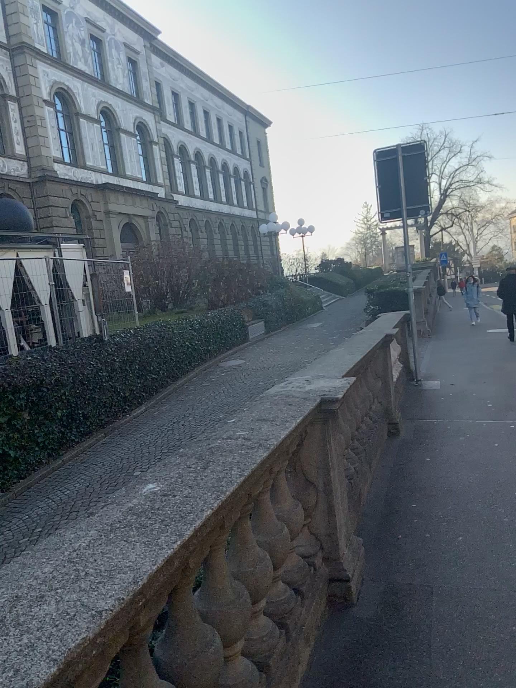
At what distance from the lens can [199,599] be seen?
1773mm

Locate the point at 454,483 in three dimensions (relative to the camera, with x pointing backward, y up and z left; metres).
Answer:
(-4.27, -1.11, -1.48)

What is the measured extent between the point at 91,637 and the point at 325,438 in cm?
203

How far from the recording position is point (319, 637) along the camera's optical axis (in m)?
2.55

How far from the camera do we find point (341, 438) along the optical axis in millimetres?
3592

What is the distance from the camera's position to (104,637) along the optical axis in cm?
101

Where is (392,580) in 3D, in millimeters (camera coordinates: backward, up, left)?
(-2980, -1278, -710)

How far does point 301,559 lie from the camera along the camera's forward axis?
2.68 metres

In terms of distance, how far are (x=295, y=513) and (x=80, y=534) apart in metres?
1.57

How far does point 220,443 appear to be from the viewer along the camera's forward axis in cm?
190

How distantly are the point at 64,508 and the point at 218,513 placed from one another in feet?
1.28

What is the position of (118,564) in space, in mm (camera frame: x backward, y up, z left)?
(-1110, -445, 270)

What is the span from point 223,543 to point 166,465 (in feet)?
1.18

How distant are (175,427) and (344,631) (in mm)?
1274

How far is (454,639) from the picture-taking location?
8.12 ft

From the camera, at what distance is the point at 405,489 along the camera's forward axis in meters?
4.24

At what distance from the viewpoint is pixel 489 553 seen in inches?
126
